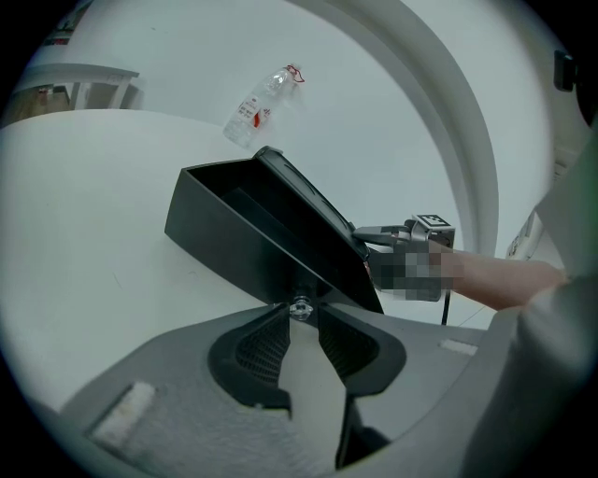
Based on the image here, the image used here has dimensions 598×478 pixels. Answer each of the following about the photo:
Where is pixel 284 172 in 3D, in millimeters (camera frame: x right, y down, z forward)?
(-22, -92, 189)

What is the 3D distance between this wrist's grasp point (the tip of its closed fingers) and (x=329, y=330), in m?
0.028

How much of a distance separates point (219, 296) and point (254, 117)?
17.25 inches

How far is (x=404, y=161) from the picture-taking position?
0.419 meters

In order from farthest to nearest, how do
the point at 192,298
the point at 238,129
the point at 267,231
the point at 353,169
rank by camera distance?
the point at 353,169, the point at 238,129, the point at 267,231, the point at 192,298

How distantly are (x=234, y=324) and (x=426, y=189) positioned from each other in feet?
2.417

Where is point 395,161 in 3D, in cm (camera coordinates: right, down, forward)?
(35.1, -28.0, 42.2)

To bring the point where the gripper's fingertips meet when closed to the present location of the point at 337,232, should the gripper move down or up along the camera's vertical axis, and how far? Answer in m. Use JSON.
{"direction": "up", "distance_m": 0.060}

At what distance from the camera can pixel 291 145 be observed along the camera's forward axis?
1.381 ft

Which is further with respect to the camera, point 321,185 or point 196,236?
point 321,185

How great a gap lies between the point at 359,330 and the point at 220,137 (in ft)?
1.529

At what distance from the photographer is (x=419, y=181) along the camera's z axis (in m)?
0.448

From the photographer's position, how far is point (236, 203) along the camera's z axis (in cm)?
17.6

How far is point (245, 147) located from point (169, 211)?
1.388 ft

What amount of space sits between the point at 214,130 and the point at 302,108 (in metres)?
0.274

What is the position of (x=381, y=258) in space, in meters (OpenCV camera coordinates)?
(0.155, 0.040, 0.245)

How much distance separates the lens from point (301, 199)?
7.44 inches

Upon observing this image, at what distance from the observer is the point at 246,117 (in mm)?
302

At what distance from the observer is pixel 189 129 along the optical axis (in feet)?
0.665

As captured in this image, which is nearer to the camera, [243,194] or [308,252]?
[243,194]

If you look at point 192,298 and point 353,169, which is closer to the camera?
point 192,298

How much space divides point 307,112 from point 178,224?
1.609 ft

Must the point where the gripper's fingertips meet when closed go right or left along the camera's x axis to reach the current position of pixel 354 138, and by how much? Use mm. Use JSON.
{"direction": "right", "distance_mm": 175}

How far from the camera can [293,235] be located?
227mm

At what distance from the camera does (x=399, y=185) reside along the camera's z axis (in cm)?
46.8

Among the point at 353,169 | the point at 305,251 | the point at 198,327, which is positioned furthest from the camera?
the point at 353,169

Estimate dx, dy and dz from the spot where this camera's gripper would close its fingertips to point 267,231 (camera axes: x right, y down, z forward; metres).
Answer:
(-0.052, -0.061, 0.080)
